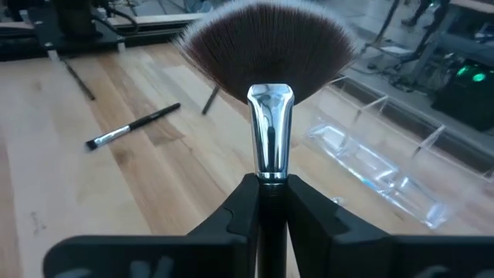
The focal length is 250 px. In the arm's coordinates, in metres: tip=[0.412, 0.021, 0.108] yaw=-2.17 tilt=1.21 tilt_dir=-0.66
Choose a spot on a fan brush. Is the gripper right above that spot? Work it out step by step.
Fan brush: pixel (269, 57)
Spot straight below the gripper: (272, 182)
Offset right in the image ≈ -0.009 m
Offset up in the image ≈ 0.020 m
Image right, in the arm's axes = (cos(yaw), sin(yaw)) = (cos(-2.17), sin(-2.17)) = (-0.564, -0.826)
Image up, in the arm's axes = (-sin(yaw), cos(yaw)) = (0.826, -0.564)
Move = offset right × image right + offset up × image up = -0.009 × (-0.564, -0.826) + 0.020 × (0.826, -0.564) = (0.022, -0.004) m
Goal = tip + move = (0.412, 0.021) + (0.022, -0.004) = (0.434, 0.017) m
Distance to move = √(0.022² + (-0.004)²) = 0.022 m
Lined up (within 0.02 m)? 0.022 ≥ 0.02, so no
